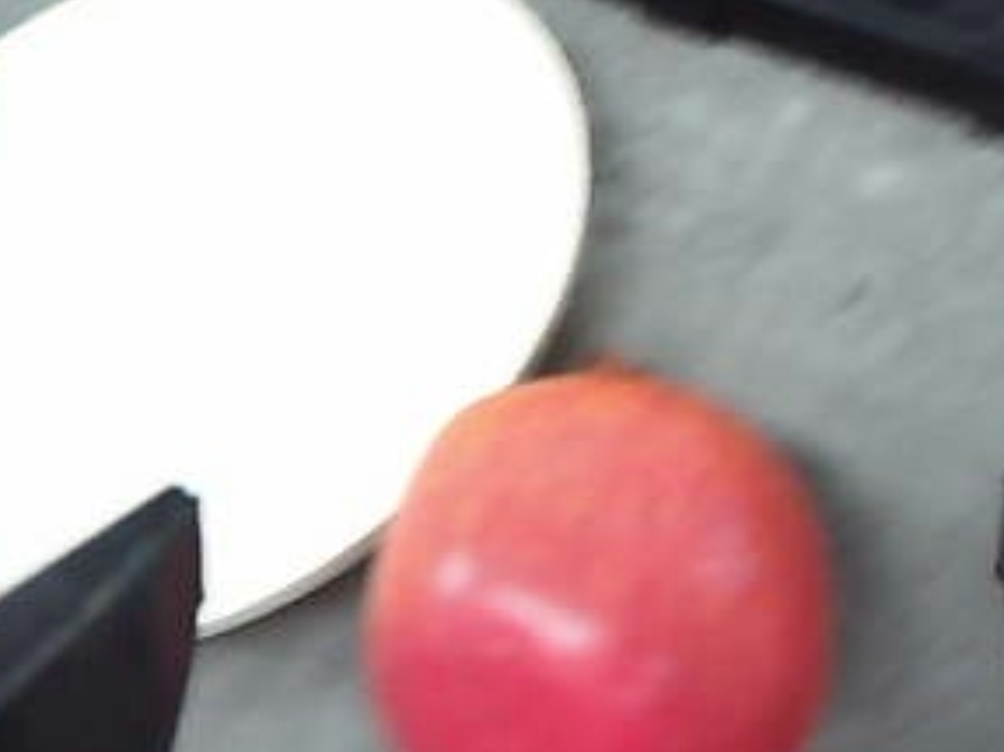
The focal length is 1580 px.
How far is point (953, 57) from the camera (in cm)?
35.3
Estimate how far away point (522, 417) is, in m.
0.264
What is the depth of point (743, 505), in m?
0.252
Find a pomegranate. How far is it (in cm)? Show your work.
Location: (603, 582)
Edges: (393, 532), (814, 721)
Size in pixels = √((814 − 393)² + (721 − 532)²) = 461 px
Real size ≈ 7.3 cm
Distance from the camera = focal length × real size / size in pixels = 1580 × 7.3 / 461 = 25.0 cm
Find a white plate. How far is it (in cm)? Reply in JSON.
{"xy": [243, 211], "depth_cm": 40.3}
